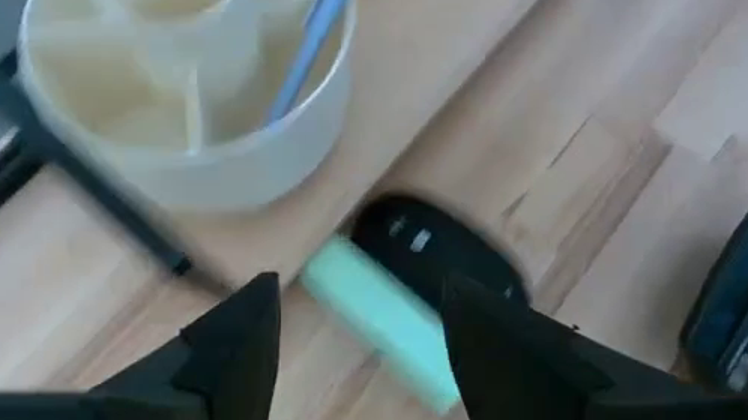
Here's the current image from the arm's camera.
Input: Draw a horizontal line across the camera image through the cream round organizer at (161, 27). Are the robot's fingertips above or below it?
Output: below
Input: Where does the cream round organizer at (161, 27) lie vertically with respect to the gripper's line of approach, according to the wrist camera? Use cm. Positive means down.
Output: -6.0
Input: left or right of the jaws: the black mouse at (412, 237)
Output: right
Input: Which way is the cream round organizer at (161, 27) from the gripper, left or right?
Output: left
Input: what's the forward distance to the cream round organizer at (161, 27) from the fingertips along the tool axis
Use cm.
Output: 12.3
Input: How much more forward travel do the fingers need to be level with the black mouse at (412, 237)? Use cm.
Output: 18.8
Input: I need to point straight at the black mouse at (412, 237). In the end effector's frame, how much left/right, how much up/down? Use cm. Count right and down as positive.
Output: 4.7, 6.3
